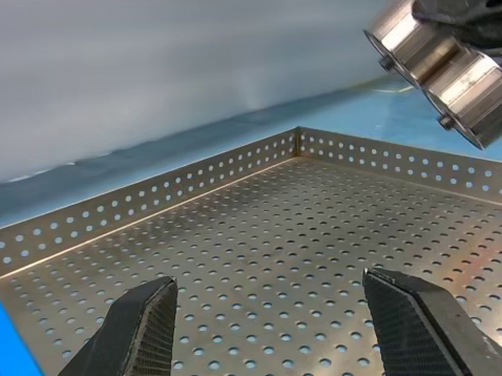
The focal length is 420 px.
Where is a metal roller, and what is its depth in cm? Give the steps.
Position in the image: (413, 47)
Edges: (383, 13), (437, 70)
Size in the image = √((437 − 383)² + (70 − 13)²) = 79 px
Actual size ≈ 4.0 cm
Distance = focal length × actual size / size in the image = 420 × 4.0 / 79 = 21.3 cm
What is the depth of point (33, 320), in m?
0.29
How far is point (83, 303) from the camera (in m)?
0.30
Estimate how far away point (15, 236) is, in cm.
35.9
